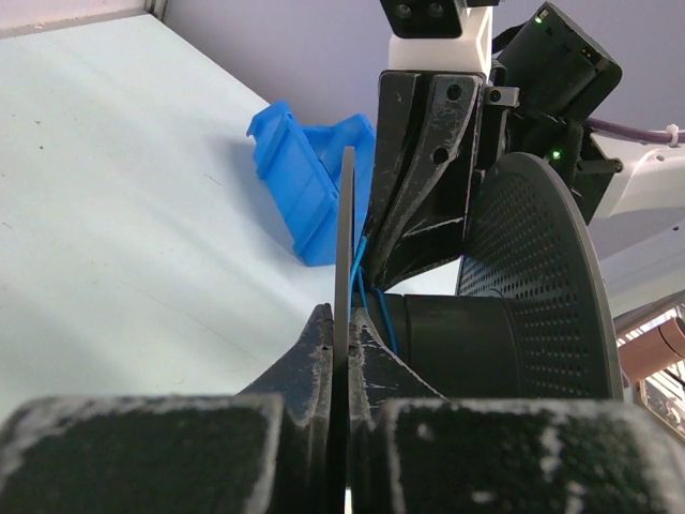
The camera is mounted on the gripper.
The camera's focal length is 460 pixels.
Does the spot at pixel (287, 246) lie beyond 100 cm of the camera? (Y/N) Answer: N.
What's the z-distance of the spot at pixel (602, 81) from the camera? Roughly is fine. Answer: ~30 cm.
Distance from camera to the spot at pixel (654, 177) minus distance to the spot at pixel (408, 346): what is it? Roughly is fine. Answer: ~18 cm.
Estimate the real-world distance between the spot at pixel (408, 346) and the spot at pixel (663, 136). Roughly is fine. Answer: ~33 cm.
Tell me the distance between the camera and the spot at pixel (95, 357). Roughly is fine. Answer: ~40 cm.
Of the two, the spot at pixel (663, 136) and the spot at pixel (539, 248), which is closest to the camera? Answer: The spot at pixel (539, 248).
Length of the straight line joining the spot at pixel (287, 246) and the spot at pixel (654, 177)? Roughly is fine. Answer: ~41 cm.
